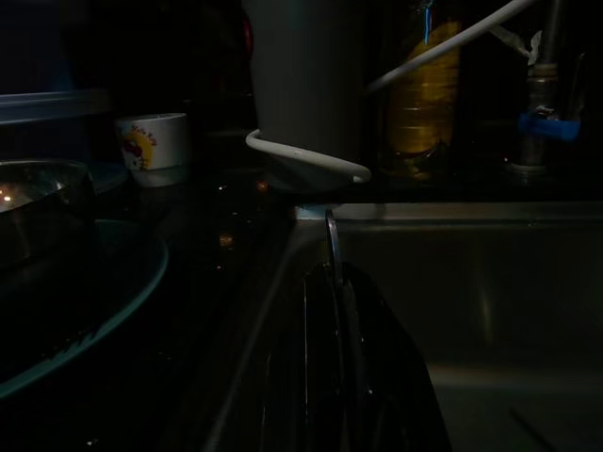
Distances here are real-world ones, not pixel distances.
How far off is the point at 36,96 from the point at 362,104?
0.30m

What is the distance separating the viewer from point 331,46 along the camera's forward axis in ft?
1.14

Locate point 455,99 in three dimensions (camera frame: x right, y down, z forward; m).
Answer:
(0.161, -0.126, 0.400)

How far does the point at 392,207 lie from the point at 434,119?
0.359 ft

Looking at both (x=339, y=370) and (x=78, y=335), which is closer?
(x=339, y=370)

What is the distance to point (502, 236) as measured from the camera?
0.37 meters

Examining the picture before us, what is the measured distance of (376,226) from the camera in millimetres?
386

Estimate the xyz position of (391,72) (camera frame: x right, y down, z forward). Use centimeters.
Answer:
(8.9, -14.9, 38.4)

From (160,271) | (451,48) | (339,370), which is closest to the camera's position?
(339,370)

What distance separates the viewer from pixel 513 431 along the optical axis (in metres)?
0.36

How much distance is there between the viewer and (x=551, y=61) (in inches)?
14.16

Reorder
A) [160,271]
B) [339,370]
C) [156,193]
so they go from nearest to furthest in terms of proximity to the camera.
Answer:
[339,370] → [160,271] → [156,193]

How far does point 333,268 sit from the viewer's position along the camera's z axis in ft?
0.32

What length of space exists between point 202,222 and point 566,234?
346mm

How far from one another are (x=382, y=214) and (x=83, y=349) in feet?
0.98

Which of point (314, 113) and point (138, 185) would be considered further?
point (138, 185)

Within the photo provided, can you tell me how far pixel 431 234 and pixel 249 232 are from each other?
0.18m

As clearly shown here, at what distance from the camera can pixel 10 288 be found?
6.04 inches

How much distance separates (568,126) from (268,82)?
0.912 feet

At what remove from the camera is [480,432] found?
363 millimetres

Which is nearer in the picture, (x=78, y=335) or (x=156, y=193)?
(x=78, y=335)

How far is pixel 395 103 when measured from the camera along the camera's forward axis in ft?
1.37

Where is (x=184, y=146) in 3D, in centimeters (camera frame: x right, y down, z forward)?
(-14.3, -8.7, 45.5)
